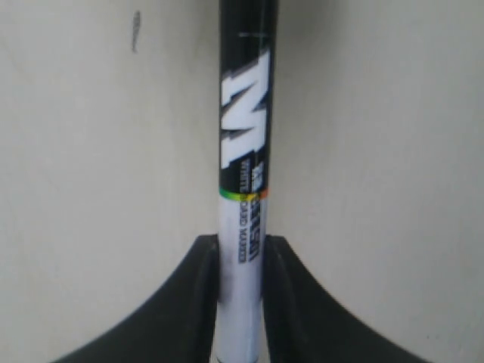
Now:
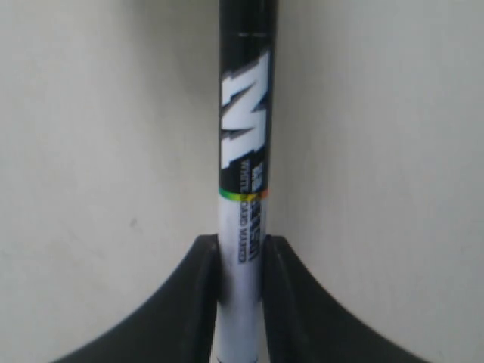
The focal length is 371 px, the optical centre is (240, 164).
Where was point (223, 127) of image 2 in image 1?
moved
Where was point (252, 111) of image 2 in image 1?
moved
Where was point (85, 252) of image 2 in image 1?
out of view
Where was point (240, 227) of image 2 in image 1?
moved
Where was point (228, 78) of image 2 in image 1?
moved
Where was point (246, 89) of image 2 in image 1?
moved
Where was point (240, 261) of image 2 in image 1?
moved
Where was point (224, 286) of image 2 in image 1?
moved
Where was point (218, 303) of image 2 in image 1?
moved
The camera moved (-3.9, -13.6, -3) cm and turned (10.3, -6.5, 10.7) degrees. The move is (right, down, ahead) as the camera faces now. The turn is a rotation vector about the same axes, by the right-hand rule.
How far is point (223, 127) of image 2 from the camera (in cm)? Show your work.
Same point in image 1: it moved, so can't triangulate
Estimated depth ≈ 9.0 cm
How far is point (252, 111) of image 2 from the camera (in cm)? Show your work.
Same point in image 1: it moved, so can't triangulate
Estimated depth ≈ 8.5 cm
